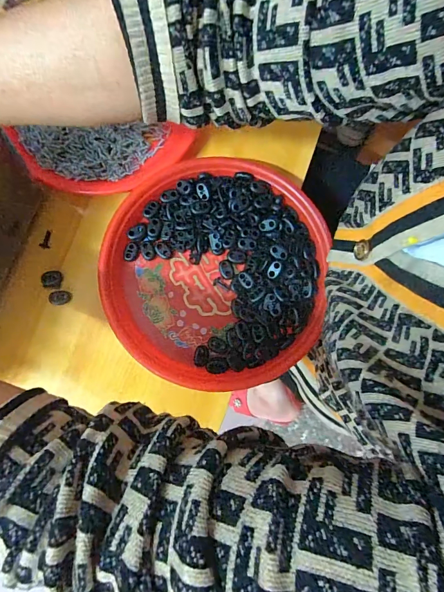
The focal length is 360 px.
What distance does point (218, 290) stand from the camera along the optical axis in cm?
38.7

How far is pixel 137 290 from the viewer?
38.6 centimetres

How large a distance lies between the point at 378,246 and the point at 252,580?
21.4cm

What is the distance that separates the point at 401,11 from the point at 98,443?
9.76 inches

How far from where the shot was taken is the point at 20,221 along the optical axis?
388 mm

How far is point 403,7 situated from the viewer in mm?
166

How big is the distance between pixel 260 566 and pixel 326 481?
0.041 m

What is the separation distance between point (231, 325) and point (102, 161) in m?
0.230

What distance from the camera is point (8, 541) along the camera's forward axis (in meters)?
0.154

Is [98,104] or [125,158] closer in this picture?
[98,104]

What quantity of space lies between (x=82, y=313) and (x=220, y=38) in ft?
0.948

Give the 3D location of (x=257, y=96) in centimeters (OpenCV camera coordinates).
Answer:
(2.2, -12.3, 22.1)

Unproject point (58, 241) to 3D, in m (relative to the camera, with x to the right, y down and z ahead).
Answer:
(-0.180, -0.060, 0.397)

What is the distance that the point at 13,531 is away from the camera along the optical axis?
155mm

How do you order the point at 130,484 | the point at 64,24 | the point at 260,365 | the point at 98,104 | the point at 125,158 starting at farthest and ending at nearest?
the point at 125,158
the point at 260,365
the point at 98,104
the point at 64,24
the point at 130,484

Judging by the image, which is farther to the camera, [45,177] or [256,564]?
[45,177]

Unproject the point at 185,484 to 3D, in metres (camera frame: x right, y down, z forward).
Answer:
(-0.016, 0.081, 0.156)

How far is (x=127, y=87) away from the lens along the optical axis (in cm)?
22.8

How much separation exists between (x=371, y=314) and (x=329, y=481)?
0.423 ft

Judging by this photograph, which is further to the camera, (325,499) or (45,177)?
(45,177)

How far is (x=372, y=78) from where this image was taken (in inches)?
7.51

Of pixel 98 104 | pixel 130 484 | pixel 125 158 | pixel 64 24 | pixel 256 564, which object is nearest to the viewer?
pixel 256 564

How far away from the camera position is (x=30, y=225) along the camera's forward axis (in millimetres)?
391
